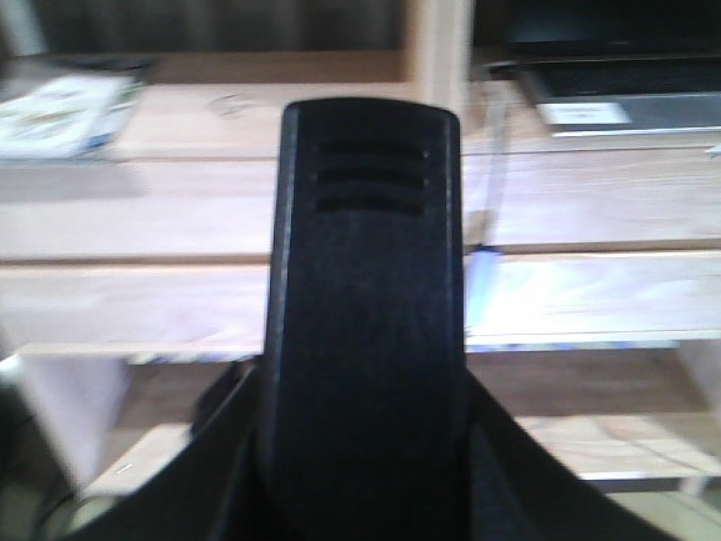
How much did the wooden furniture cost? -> The photo doesn't show its price, so I can't tell.
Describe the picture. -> A dark gripper part with three slots near its tip fills the centre foreground, in front of a blurry pale wooden piece of furniture with papers on the left and a laptop-like device on the right.
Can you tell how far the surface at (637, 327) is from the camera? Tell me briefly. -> 86.2 cm.
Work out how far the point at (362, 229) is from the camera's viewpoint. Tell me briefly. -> The camera is 10.2 cm from the point at (362, 229).
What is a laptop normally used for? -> It is used for computing tasks such as writing, browsing and running programs.
